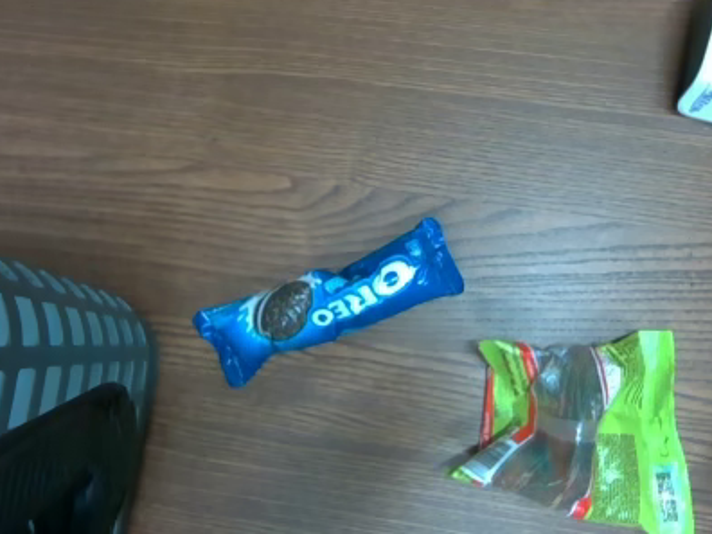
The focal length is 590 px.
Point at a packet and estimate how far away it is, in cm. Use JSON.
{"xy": [579, 450], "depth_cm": 38.6}
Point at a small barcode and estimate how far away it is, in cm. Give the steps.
Position in the image: (491, 459)
Endpoints: (472, 479), (506, 437)
Size in the image = sqrt((506 - 472)^2 + (479 - 437)^2) = 54 px
Real size: about 3.7 cm
Depth = focal length * real size / size in the image = 590 * 3.7 / 54 = 40.4 cm
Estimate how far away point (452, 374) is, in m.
0.445
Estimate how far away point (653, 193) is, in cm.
47.3
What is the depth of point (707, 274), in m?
0.461
